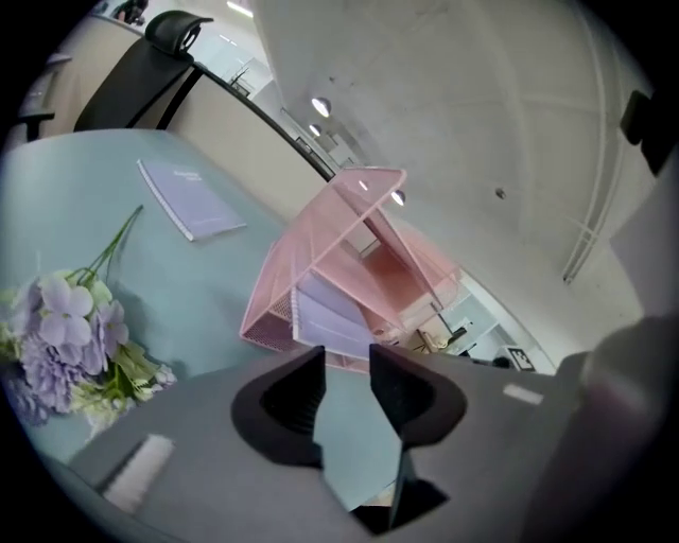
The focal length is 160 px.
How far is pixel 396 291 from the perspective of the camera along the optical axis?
35.7 cm

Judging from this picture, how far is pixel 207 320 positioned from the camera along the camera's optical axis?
16.7 cm

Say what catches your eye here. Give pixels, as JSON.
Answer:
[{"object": "lavender notebook", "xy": [190, 202]}, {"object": "pink mesh desk organizer", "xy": [341, 287]}, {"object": "pale lavender booklet", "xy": [329, 317]}]

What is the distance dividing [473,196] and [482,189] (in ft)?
1.20

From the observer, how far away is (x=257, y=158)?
47.8 cm

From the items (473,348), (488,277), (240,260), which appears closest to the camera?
(240,260)

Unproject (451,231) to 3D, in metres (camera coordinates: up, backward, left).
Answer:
(0.911, -3.516, -2.732)

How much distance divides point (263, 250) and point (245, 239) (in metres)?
0.05

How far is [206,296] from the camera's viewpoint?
187 mm

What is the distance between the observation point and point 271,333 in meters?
0.24

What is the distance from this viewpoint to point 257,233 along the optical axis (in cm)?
40.3

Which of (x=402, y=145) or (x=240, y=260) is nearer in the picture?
(x=240, y=260)

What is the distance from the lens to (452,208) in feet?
12.13

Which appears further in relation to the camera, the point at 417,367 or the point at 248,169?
the point at 248,169

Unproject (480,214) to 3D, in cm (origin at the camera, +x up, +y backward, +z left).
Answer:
(130.3, -308.6, -335.8)

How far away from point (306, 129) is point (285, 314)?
23.897ft

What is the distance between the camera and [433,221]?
4.00m

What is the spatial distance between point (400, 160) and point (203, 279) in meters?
5.25
